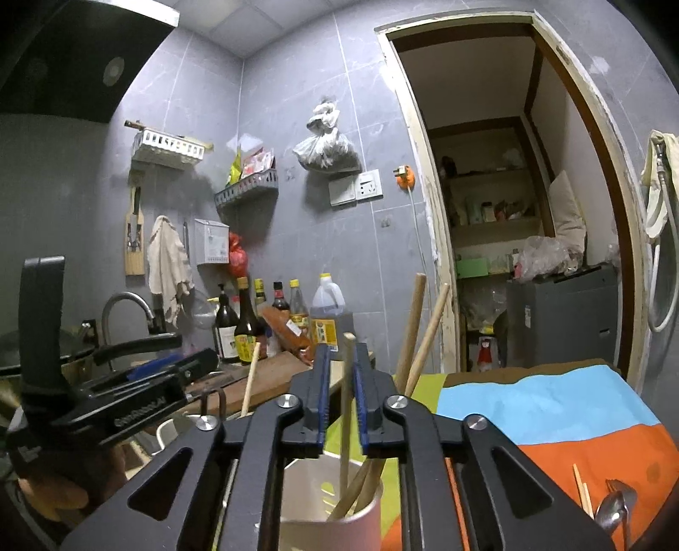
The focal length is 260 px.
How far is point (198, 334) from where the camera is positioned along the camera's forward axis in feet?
2.647

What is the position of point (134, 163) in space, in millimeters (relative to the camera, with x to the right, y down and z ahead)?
(-672, -398, 602)

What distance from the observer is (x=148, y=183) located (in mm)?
661

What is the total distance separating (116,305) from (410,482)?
84.2cm

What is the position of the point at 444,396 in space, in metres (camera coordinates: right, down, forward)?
(0.177, 0.187, 0.376)

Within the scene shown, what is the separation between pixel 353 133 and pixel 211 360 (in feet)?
2.705

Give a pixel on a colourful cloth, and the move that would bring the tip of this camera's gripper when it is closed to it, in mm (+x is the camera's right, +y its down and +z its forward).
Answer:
[543, 407], offset (293, 140, 121)

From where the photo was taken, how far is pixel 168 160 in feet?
2.212

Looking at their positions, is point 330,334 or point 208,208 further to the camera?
point 208,208

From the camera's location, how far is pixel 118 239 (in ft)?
1.873

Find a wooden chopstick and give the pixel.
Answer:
[347,403]

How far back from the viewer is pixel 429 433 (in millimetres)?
62

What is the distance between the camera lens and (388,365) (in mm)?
760

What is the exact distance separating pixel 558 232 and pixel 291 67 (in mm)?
1816

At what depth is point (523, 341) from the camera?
0.993 metres

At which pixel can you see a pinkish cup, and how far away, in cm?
(327, 505), 14.1 cm

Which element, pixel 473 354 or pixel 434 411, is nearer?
pixel 434 411

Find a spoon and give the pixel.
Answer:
(613, 511)

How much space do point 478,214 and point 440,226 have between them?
4.402ft

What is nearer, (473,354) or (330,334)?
(330,334)

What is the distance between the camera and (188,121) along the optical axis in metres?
0.783
